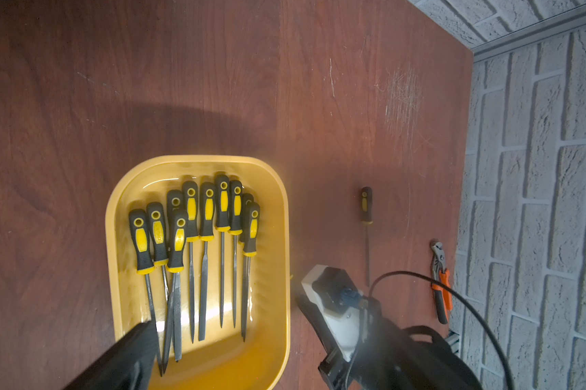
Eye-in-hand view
Find the gripper displacement, left-right and up-down in the camera view, that aligns it with the shallow yellow plastic tub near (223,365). A rough figure will do. Reply in plain English. 5 cm to the left and 21 cm down should do it.
After going 21 cm forward, am I still short of the shallow yellow plastic tub? Yes or no? no
